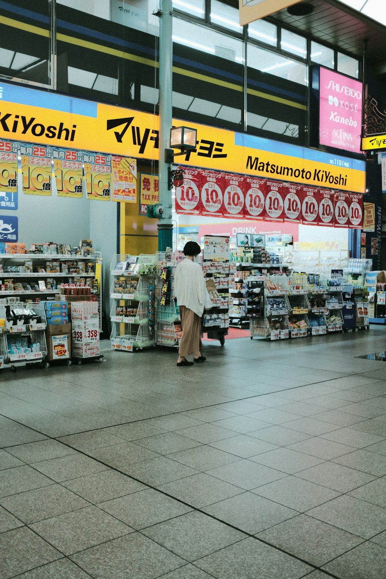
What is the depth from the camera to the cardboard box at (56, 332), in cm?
774.2
